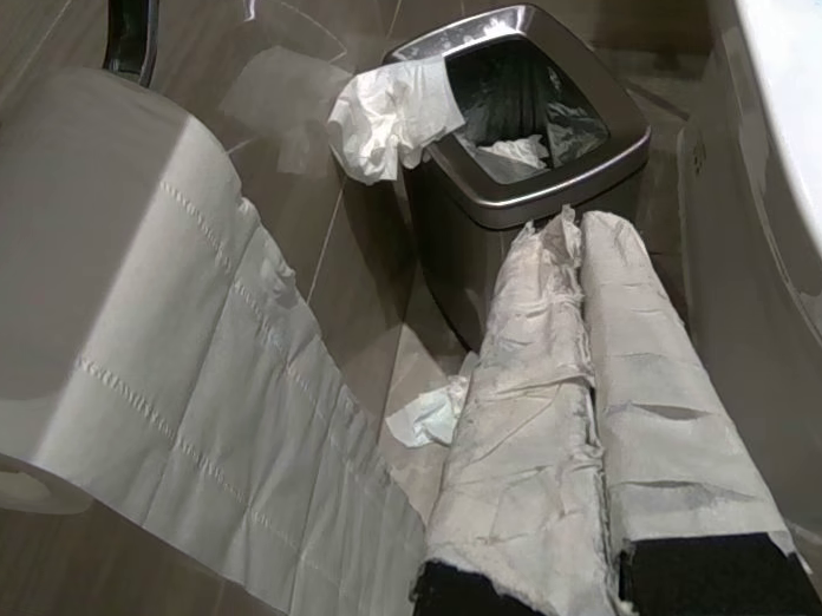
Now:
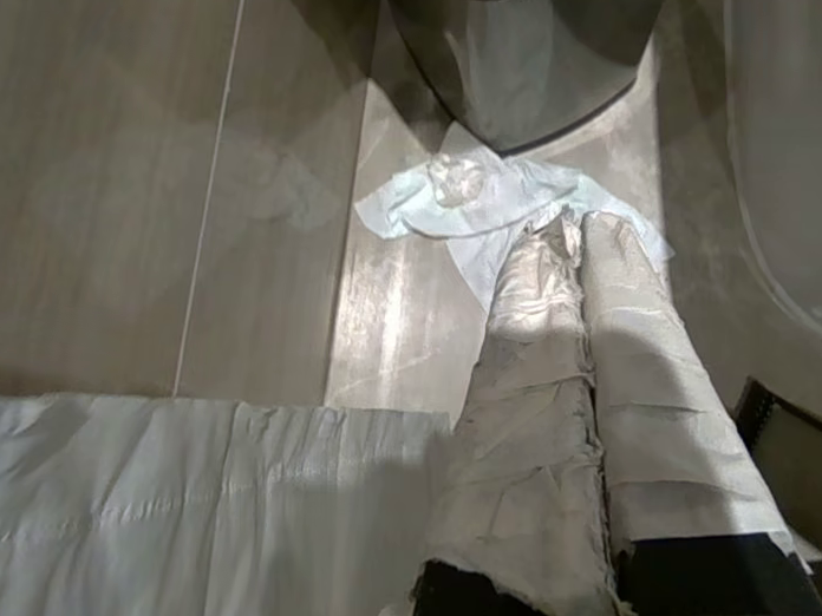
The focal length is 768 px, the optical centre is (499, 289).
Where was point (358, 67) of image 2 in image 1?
[396, 313]
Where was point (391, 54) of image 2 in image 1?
[422, 307]
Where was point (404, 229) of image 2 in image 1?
[426, 439]
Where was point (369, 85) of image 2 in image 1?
[403, 327]
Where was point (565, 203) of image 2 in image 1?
hidden
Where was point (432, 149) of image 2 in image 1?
[452, 374]
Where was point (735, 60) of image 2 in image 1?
[696, 311]
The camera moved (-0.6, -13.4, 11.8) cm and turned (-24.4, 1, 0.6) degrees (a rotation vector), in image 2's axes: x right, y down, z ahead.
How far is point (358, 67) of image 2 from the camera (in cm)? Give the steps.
In image 1: (396, 313)
Lens distortion: small
Corrected for the turn = (396, 313) rotated by (24.4, -1, -0.6) degrees = (371, -30)
Disparity in y = -30 − 67 = -97 px
Pixels from centre = -30 − 289 = -319 px
Depth = (focal length × move down − pixels from centre × move ahead) ÷ disparity = (768 × (-13.4) − (-319) × 11.8) ÷ (-97) = (-10291.2 − (-3764.2)) ÷ (-97) = -6527 ÷ (-97) = 67.3 cm
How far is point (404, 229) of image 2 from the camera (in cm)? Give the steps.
In image 1: (426, 439)
Lens distortion: small
Corrected for the turn = (426, 439) rotated by (24.4, -1, -0.6) degrees = (411, 108)
Disparity in y = 108 − 229 = -121 px
Pixels from centre = 108 − 289 = -181 px
Depth = (focal length × move down − pixels from centre × move ahead) ÷ disparity = (768 × (-13.4) − (-181) × 11.8) ÷ (-121) = (-10291.2 − (-2135.8)) ÷ (-121) = -8155.4 ÷ (-121) = 67.4 cm
